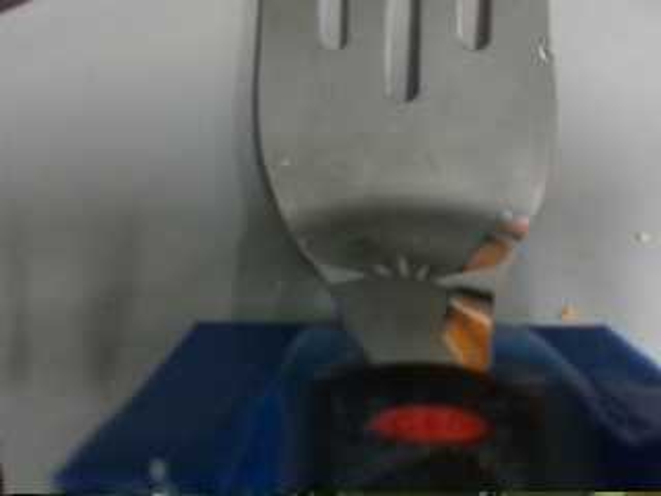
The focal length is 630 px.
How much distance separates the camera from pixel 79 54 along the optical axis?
3.77 inches

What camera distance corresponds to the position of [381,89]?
93 millimetres

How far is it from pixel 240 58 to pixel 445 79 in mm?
31

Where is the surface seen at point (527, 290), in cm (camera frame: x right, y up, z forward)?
(2.6, -0.6, 8.9)

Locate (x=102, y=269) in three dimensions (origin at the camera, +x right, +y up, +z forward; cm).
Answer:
(-3.4, -0.3, 9.1)

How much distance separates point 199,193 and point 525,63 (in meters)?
0.05

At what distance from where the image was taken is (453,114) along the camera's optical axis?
92 mm

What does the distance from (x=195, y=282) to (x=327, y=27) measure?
0.04 m

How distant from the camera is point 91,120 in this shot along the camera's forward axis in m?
0.09

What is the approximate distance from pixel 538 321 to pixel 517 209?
16 millimetres

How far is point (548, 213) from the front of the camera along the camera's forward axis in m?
0.09

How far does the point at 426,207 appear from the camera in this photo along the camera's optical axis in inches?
3.50

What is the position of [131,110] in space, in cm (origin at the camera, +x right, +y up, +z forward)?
(-3.1, 2.0, 9.4)

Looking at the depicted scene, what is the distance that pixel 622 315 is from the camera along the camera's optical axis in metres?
0.09

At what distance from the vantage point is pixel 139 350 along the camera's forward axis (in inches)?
3.51

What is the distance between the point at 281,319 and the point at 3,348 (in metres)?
0.04

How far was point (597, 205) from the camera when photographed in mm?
91
